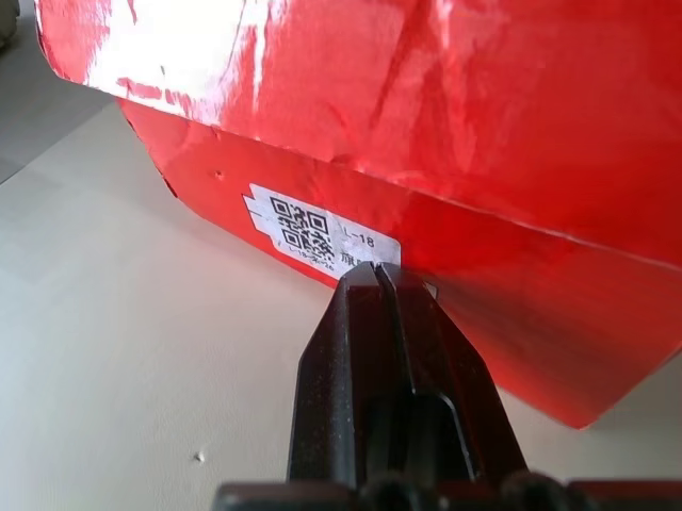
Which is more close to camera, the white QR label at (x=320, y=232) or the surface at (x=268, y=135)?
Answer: the surface at (x=268, y=135)
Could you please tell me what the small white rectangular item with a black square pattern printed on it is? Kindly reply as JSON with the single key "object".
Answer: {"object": "sticker label with a QR code"}
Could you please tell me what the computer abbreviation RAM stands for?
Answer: Random access memory
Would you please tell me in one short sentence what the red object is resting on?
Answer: The red object is resting on a pale, flat surface.
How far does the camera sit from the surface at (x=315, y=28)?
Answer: 71 millimetres
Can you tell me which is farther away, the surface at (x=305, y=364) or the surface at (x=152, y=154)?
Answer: the surface at (x=152, y=154)
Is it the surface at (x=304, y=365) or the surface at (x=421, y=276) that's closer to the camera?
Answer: the surface at (x=304, y=365)
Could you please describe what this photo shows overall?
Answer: A dark gripper with closed, tapered jaws reaches in from the bottom of the view toward a shiny red object that looks like a box. A printed sticker is attached to the red object's side, and everything rests over a pale, plain surface.
